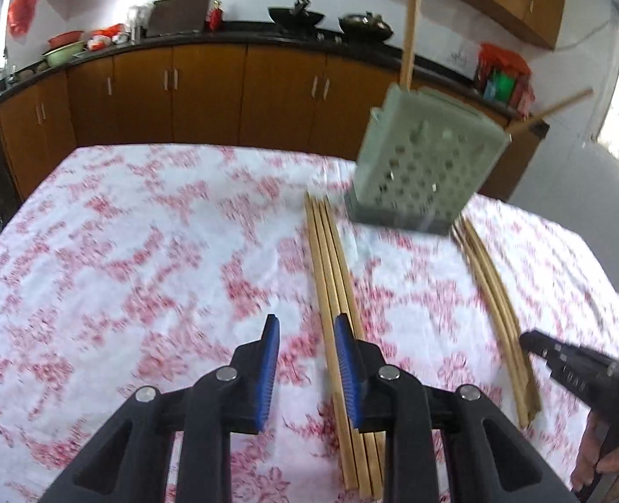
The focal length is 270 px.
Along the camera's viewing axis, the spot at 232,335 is 165 mm out.
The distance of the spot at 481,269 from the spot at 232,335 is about 269 mm.
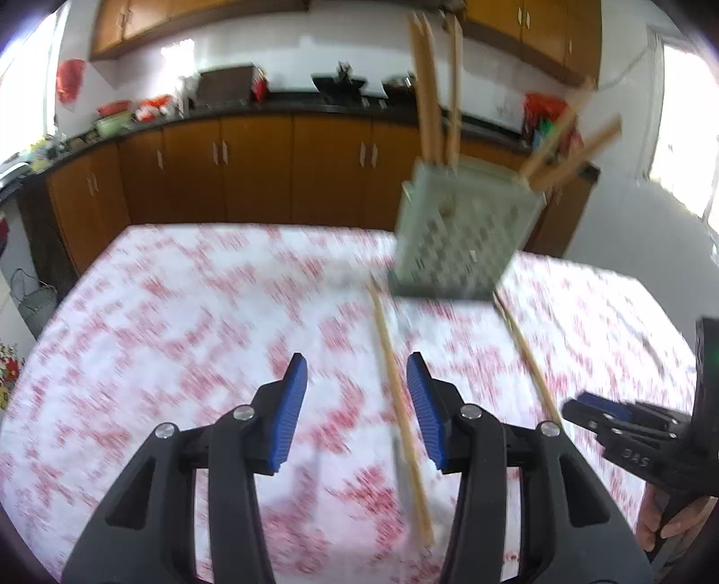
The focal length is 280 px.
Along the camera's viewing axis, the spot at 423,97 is 145 mm out.
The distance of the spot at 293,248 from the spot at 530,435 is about 321 mm.
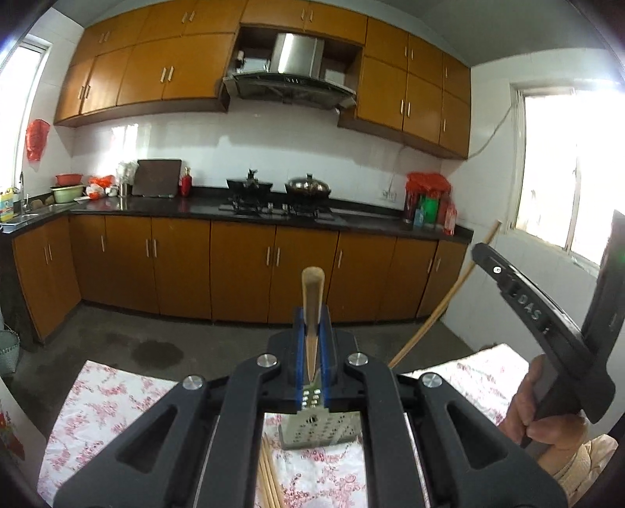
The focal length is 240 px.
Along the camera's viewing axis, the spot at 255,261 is 1375 mm out.
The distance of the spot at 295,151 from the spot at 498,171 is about 1624 mm.
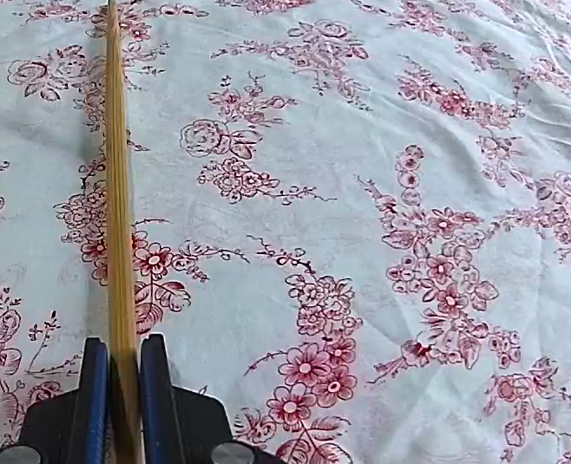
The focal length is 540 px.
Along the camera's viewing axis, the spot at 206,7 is 250 mm out.
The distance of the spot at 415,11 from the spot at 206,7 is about 126 mm.
